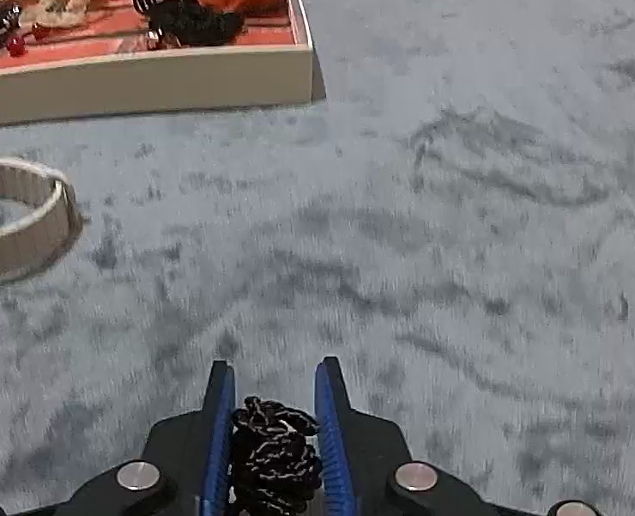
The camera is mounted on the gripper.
Say which is more distant from the camera: the point at (594,68) or the point at (57,335).
a) the point at (57,335)
b) the point at (594,68)

b

Which is further off, the point at (474,434) or the point at (286,236)?
a) the point at (474,434)
b) the point at (286,236)

b

Please tell me the depth of the point at (589,131) as seen from the camera.
a) 123 mm
b) 570 mm
c) 265 mm

c

Between the point at (57,335) and the point at (589,131), what's the distance?
a) 280 mm
b) 94 mm
c) 162 mm

a

What's the depth to the point at (619,342)?
a) 1727 mm
b) 173 mm
c) 802 mm
d) 373 mm

b

